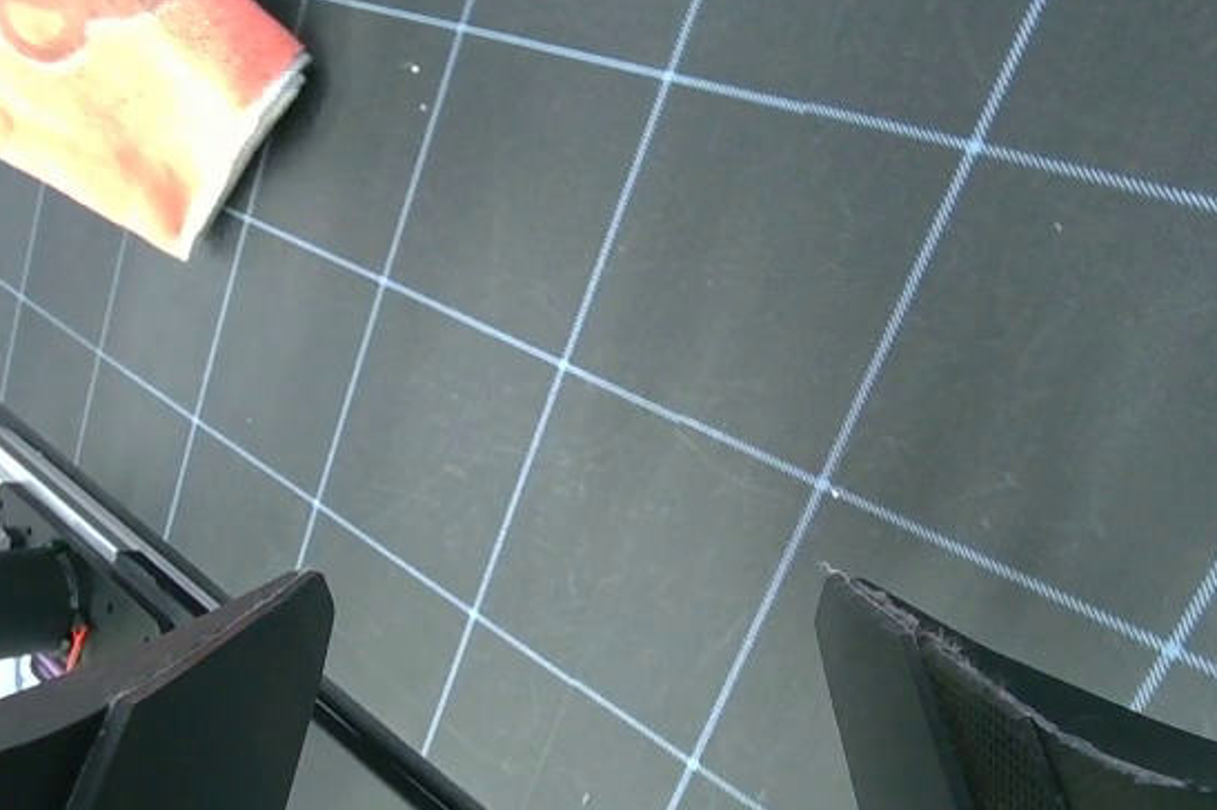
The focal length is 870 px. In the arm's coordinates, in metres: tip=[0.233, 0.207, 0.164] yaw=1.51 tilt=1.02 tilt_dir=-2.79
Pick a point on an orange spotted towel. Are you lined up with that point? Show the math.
Orange spotted towel: pixel (130, 78)
Where the gripper would land if lowered straight down: (840, 554)
Gap right in the picture ≈ -0.287 m
Gap up in the picture ≈ 0.200 m
Picture right, in the arm's axes = (cos(yaw), sin(yaw)) = (cos(1.51), sin(1.51)) = (0.061, 0.998)
Picture up, in the arm's axes = (-sin(yaw), cos(yaw)) = (-0.998, 0.061)
Move = gap right * picture right + gap up * picture up = -0.287 * (0.061, 0.998) + 0.200 * (-0.998, 0.061) = (-0.217, -0.274) m
New position = tip + move = (0.233, 0.207) + (-0.217, -0.274) = (0.016, -0.067) m
Length of the move = sqrt((-0.217)^2 + (-0.274)^2) = 0.350 m
Lined up (within 0.02 m)? 0.350 >= 0.02, so no
